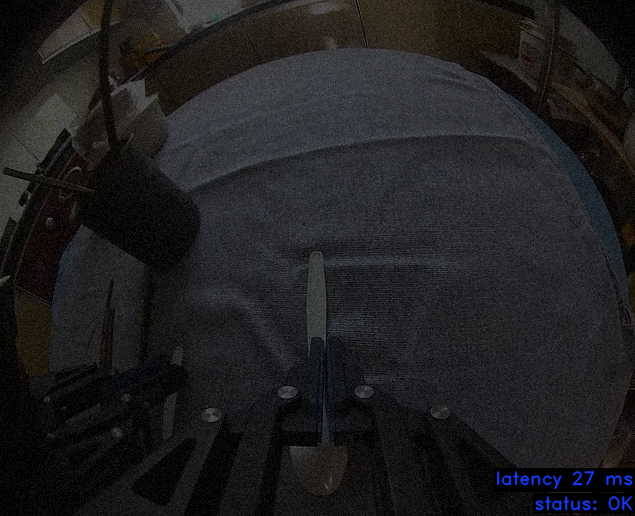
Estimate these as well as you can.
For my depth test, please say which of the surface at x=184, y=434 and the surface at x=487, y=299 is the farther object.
The more distant is the surface at x=487, y=299.
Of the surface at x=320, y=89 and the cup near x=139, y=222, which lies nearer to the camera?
The cup near x=139, y=222, I think.
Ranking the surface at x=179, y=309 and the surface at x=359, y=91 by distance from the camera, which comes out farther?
The surface at x=359, y=91 is further away.
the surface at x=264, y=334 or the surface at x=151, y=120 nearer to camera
The closer one is the surface at x=264, y=334.
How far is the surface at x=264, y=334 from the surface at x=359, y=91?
It comes to 265 mm.
